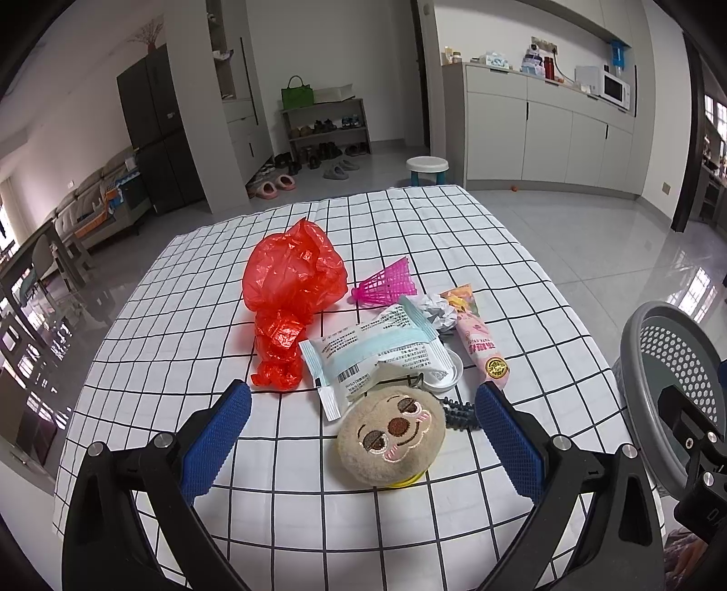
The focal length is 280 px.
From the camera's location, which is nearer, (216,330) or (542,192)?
(216,330)

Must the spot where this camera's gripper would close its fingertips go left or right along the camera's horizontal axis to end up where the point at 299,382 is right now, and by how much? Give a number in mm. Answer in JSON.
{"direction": "left", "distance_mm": 56}

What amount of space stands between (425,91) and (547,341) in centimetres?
293.5

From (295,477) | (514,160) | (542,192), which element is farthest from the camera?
(542,192)

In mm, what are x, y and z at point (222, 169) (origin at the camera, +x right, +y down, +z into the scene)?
(-1023, -974, 1660)

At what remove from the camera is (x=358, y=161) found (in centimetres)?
233.4

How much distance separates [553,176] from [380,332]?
2.012 m

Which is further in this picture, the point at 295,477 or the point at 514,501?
the point at 295,477

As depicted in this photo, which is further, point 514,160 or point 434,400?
point 514,160

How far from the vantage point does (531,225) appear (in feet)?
4.031

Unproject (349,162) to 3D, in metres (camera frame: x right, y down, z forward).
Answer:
(-0.120, -1.194, 2.129)

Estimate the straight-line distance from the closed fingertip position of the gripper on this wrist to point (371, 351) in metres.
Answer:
0.079

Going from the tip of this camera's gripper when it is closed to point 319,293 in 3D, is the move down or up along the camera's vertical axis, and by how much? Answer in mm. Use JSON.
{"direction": "up", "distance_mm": 44}

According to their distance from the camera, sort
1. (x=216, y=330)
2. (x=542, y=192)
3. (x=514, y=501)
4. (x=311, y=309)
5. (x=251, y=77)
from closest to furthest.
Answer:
(x=514, y=501) < (x=311, y=309) < (x=216, y=330) < (x=542, y=192) < (x=251, y=77)

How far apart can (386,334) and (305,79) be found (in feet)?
9.704

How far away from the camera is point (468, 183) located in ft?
4.996

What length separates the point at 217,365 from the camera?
0.266 metres

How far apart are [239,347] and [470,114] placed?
161.1cm

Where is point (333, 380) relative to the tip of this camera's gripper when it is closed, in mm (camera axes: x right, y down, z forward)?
(-24, 25, 83)

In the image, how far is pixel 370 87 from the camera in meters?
2.187

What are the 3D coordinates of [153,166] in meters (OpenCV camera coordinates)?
(-2.072, -1.365, 1.910)

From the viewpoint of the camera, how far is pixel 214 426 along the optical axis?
0.252ft

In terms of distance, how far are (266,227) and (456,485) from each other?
493 mm

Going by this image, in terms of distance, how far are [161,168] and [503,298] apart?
301.6 cm

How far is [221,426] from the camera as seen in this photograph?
0.081 meters

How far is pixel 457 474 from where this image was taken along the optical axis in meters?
0.168

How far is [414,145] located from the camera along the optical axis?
2.654 meters
